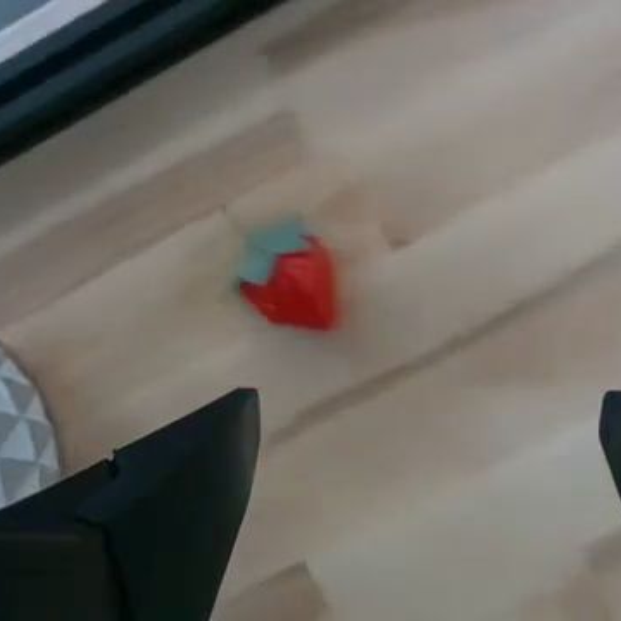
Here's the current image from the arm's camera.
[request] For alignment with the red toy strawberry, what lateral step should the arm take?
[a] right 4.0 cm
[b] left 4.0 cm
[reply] b
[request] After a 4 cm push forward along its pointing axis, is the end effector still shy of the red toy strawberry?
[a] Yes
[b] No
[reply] a
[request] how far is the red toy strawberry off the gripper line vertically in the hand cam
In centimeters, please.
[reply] Up 0.9 cm.
